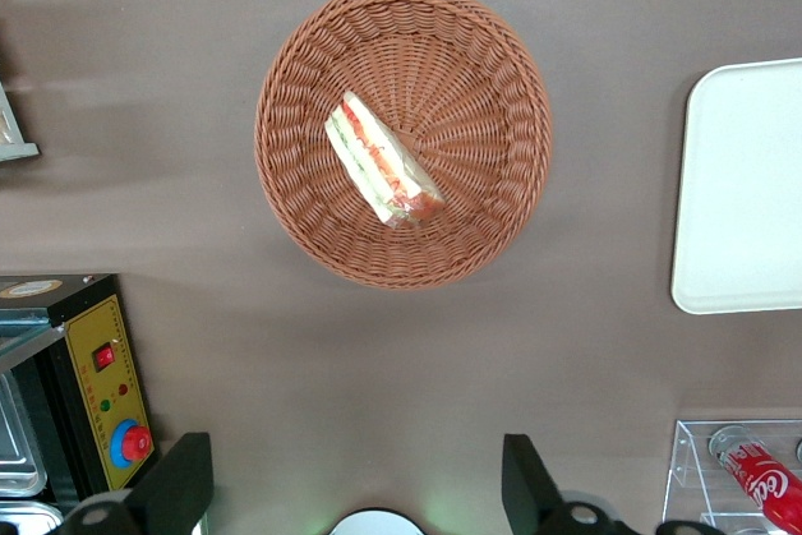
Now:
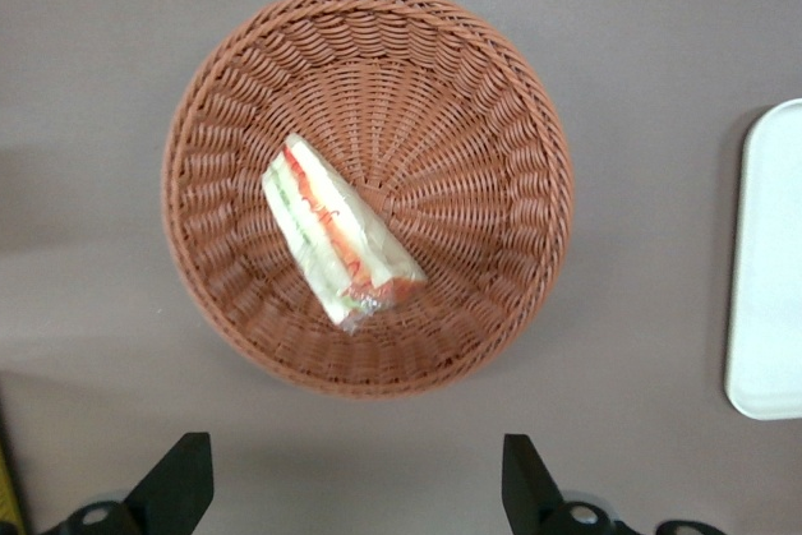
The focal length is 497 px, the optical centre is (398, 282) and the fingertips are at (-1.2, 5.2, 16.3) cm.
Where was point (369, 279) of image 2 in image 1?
[406, 192]
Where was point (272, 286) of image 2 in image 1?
[329, 207]
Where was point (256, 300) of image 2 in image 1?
[318, 217]
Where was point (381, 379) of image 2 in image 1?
[410, 275]
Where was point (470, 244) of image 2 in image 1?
[477, 176]
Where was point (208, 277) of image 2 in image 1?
[285, 198]
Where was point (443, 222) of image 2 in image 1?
[458, 159]
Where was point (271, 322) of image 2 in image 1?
[329, 233]
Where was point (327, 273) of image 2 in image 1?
[376, 189]
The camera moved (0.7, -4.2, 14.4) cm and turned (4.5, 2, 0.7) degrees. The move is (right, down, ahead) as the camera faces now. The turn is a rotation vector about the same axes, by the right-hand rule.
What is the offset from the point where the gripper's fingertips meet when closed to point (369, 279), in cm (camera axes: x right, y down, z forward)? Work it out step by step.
Same point in image 1: (406, 192)
Lens distortion: small
Without the rotation = (406, 192) rotated by (-4.5, -2, -0.7) degrees = (388, 232)
Parallax in y = 232 − 279 = -47 px
Pixels from centre = 232 − 282 = -50 px
Depth = (focal length × move down − pixels from centre × move ahead) ÷ parallax = (497 × (-4.2) − (-50) × 14.4) ÷ (-47) = (-2087.4 − (-720)) ÷ (-47) = -1367.4 ÷ (-47) = 29.1 cm
Right of the camera = (x − centre x) × depth ÷ focal length = (369 − 398) × 29.1 ÷ 497 = -1.7 cm
Down from the camera = (y − centre y) × depth ÷ focal length = (279 − 282) × 29.1 ÷ 497 = -0.2 cm
Offset = (right, down, depth) − fingertips = (-1.7, -0.2, 29.1) − (-1.2, 5.2, 16.3) = (-0.5, -5.4, 12.8) cm
Between the fingers? no
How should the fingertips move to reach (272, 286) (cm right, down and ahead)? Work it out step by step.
Same point in image 1: (329, 207)
Lens distortion: small
Without the rotation = (329, 207) rotated by (-4.5, -2, -0.7) degrees = (311, 247)
Parallax in x = 311 − 272 = 39 px
Pixels from centre = 311 − 398 = -87 px
Depth = (focal length × move right − pixels from centre × move ahead) ÷ parallax = (497 × 0.7 − (-87) × 14.4) ÷ 39 = (347.9 − (-1252.8)) ÷ 39 = 1600.7 ÷ 39 = 41.0 cm
Right of the camera = (x − centre x) × depth ÷ focal length = (272 − 398) × 41.0 ÷ 497 = -10.4 cm
Down from the camera = (y − centre y) × depth ÷ focal length = (286 − 282) × 41.0 ÷ 497 = 0.3 cm
Offset = (right, down, depth) − fingertips = (-10.4, 0.3, 41.0) − (-1.2, 5.2, 16.3) = (-9.2, -4.9, 24.7) cm
Between the fingers? no
